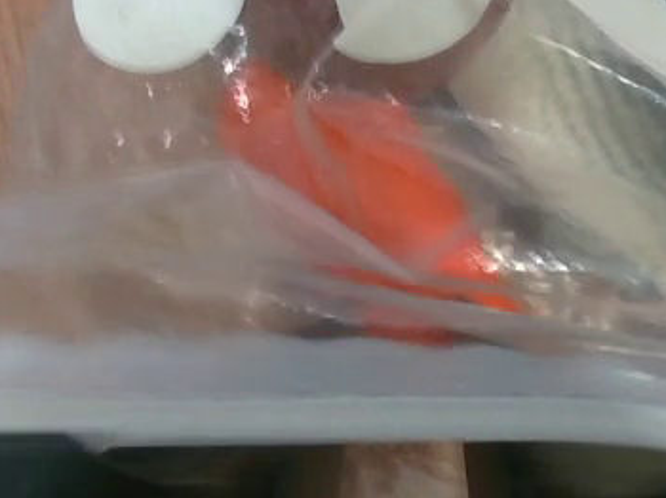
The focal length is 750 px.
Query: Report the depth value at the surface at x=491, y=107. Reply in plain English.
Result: The distance between the lens and the surface at x=491, y=107 is 5in.
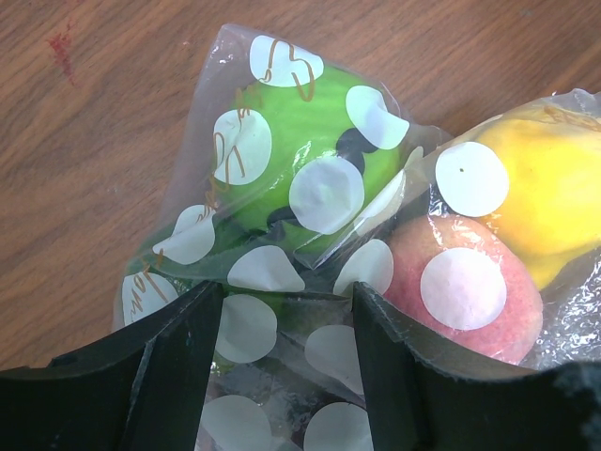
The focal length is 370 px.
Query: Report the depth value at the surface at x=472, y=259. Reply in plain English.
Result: The distance between the lens and the surface at x=472, y=259 is 5in.
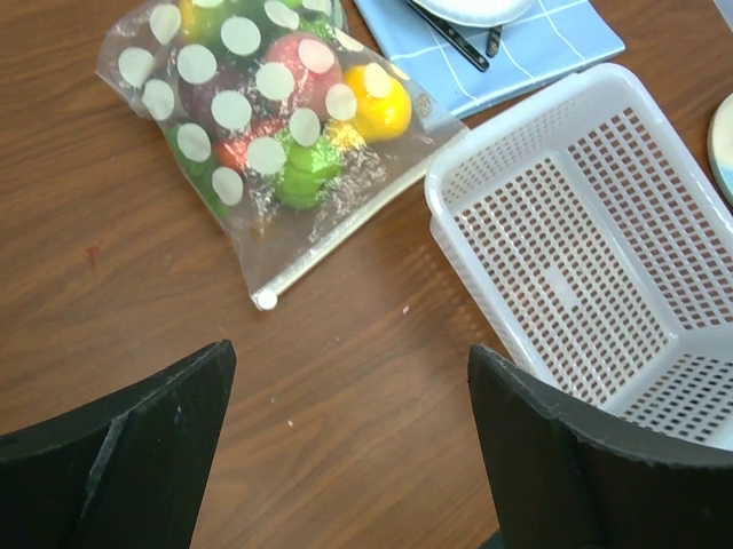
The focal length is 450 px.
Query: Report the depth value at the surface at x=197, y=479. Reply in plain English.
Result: The distance between the lens and the surface at x=197, y=479 is 5in.
